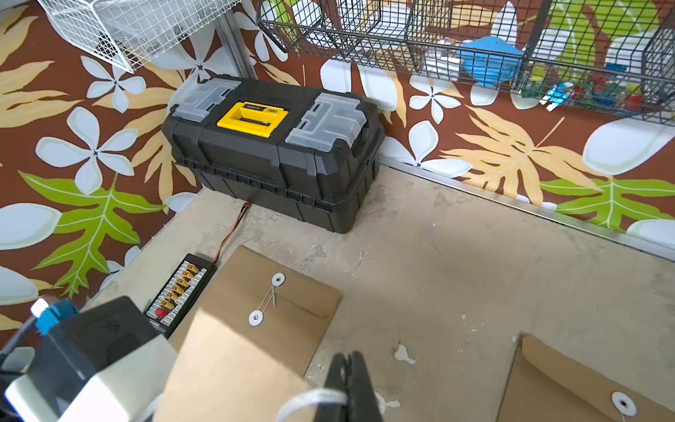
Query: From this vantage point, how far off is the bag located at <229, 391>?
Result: ~3.9 in.
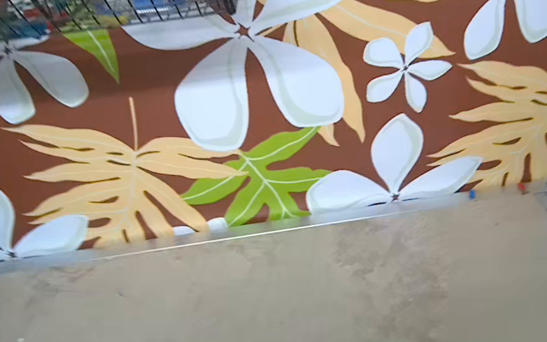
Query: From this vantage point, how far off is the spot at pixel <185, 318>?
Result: ~17.4 in.
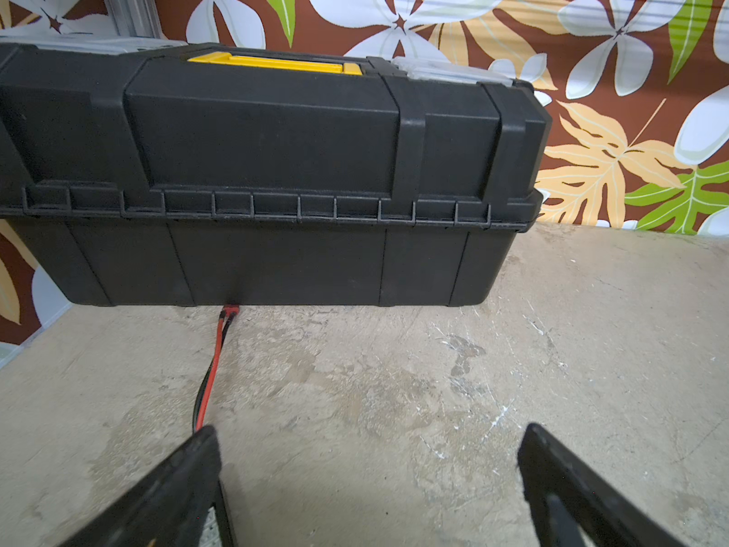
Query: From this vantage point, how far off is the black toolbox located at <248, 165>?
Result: ~8.2 in.
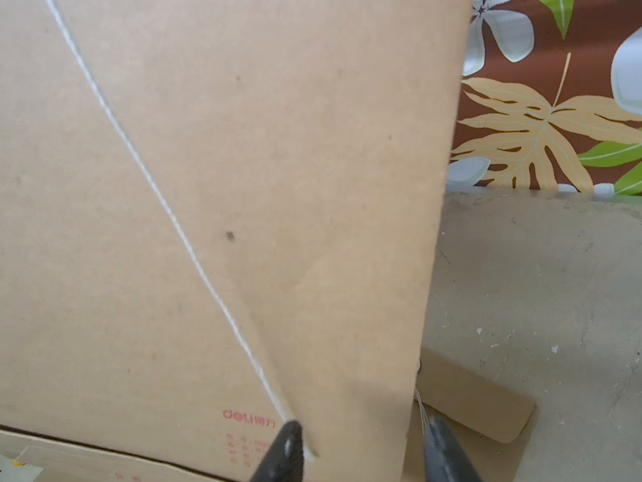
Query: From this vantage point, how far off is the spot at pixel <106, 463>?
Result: ~8.0 in.
